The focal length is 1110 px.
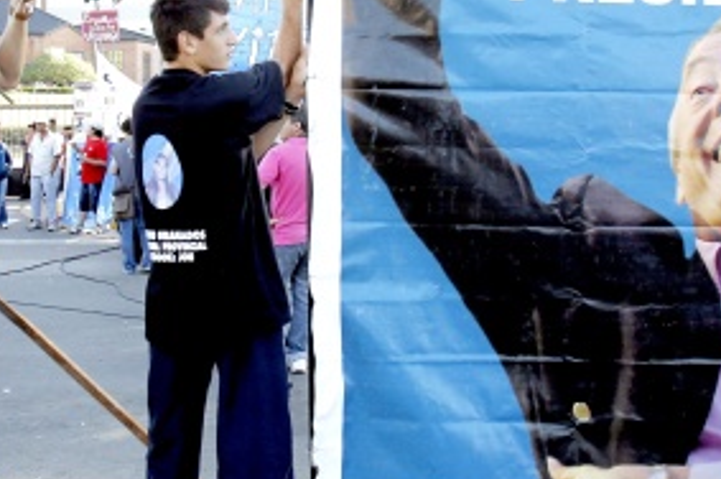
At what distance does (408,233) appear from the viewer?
117 inches

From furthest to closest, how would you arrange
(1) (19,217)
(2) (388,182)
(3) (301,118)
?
(1) (19,217) → (3) (301,118) → (2) (388,182)

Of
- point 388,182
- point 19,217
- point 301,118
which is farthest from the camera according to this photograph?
point 19,217

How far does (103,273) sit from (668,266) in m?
11.0

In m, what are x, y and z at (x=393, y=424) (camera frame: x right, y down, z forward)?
(0.09, 0.49, 2.99)

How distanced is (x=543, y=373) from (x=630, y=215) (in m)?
0.49

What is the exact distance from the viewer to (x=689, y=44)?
3020mm

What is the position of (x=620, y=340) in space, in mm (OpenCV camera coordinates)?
(695, 267, 3014)

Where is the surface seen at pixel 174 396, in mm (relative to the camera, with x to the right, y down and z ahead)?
(-539, 451, 3242)

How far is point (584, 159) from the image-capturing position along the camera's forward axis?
9.88 ft

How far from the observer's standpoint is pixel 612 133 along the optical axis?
3018 millimetres

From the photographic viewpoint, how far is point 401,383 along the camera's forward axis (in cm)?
298

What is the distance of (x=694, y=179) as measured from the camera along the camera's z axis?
3.02 metres

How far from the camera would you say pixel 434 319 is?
299 centimetres

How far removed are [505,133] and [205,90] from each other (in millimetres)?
832

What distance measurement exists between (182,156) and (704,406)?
1.57 metres

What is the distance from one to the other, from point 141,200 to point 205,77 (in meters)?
0.41

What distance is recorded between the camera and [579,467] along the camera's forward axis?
3.02 m

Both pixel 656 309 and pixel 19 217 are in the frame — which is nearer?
pixel 656 309

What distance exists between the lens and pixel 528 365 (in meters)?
3.01

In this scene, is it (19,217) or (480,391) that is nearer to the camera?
(480,391)

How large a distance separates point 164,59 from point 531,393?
1431mm

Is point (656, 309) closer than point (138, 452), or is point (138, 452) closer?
point (656, 309)
